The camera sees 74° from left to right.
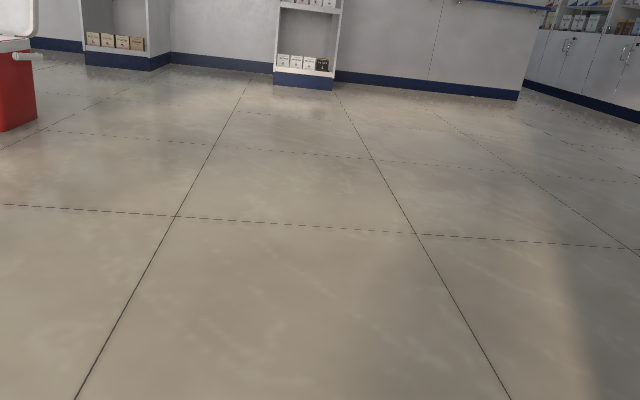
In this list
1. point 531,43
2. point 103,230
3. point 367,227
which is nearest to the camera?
point 103,230

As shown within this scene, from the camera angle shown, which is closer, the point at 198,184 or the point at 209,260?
the point at 209,260

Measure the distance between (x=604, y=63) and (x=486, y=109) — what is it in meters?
1.452

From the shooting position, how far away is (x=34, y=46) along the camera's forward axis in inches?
129.08

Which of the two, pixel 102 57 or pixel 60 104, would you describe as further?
pixel 102 57

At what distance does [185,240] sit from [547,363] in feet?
2.400

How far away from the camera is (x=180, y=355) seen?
63.4 cm

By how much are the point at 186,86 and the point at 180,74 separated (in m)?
0.449

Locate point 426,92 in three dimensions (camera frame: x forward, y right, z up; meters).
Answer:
(3.556, 0.885, 0.893)

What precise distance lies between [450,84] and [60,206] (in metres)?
3.269

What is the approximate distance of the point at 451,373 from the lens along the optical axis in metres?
0.663

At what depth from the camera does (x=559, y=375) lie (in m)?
0.687

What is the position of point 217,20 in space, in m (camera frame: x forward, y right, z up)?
(3.289, -0.787, 1.379)

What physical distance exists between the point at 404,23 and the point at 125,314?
128.90 inches

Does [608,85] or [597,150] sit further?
[608,85]

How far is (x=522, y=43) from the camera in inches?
138.34

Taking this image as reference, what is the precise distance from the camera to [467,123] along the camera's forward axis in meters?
2.530

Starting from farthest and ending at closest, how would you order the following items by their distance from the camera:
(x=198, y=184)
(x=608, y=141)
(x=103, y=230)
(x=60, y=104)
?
(x=608, y=141)
(x=60, y=104)
(x=198, y=184)
(x=103, y=230)

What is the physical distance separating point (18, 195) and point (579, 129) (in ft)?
9.888

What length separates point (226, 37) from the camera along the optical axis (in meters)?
3.342

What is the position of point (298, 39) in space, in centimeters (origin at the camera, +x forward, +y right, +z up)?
(338.4, -17.0, 126.9)

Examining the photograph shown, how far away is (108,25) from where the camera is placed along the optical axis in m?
3.158

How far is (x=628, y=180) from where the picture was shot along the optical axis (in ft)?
5.889
